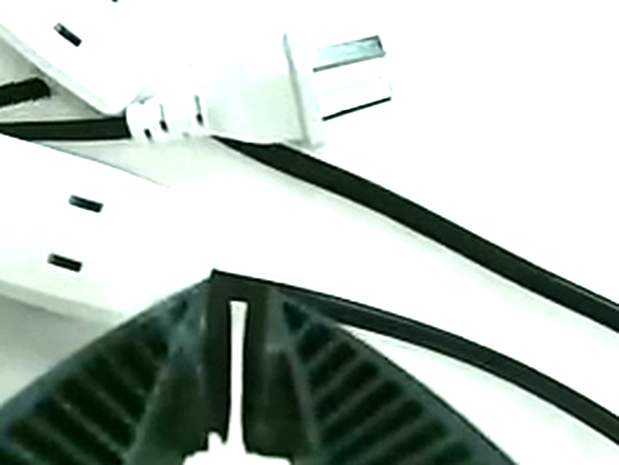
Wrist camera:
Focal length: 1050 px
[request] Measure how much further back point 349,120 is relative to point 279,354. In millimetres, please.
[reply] around 100mm
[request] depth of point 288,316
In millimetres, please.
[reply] around 132mm
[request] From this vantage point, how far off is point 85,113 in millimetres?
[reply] around 231mm
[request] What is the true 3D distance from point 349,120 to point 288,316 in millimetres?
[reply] around 100mm
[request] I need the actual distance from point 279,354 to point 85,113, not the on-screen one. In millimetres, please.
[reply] around 122mm
